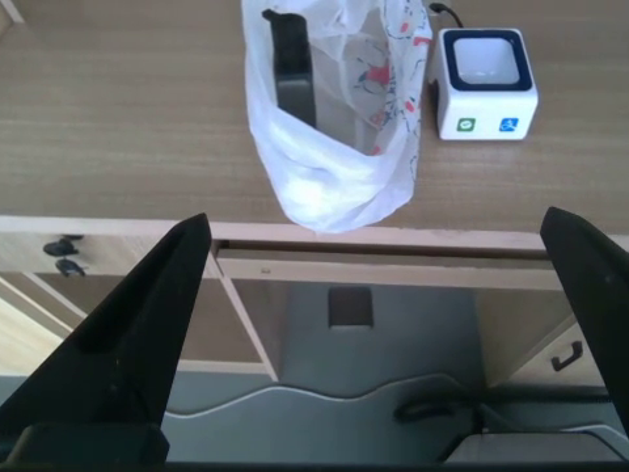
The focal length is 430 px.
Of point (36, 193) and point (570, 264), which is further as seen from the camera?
point (36, 193)

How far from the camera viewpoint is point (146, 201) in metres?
0.438

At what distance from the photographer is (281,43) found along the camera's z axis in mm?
373

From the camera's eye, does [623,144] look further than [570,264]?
Yes

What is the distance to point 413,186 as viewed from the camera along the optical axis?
0.399 m

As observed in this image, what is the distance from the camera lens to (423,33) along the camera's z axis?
1.420 feet

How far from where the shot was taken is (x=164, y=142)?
486 mm

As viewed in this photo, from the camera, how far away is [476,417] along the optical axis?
3.181 ft

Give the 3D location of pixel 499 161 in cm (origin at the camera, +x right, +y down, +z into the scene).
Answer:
(19.8, -7.8, 45.5)

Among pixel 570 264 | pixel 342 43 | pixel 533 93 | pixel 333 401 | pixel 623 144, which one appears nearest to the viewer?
pixel 570 264

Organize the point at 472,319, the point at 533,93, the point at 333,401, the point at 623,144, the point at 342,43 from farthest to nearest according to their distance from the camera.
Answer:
the point at 472,319, the point at 333,401, the point at 342,43, the point at 623,144, the point at 533,93

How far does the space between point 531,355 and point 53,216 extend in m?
0.765

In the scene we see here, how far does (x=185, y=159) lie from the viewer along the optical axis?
0.471 metres

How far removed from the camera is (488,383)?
0.994 meters

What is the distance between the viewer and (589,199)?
1.387ft

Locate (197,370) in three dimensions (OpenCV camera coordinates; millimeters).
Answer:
(-281, 326, 1055)

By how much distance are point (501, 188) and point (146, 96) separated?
420 millimetres

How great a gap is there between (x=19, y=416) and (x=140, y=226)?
0.381 meters

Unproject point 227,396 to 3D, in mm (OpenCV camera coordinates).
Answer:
(-204, 381, 1028)

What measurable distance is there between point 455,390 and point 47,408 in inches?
41.96

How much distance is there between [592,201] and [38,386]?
0.479 meters

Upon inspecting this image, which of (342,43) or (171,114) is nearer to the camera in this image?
(171,114)

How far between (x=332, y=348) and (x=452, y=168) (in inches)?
28.79
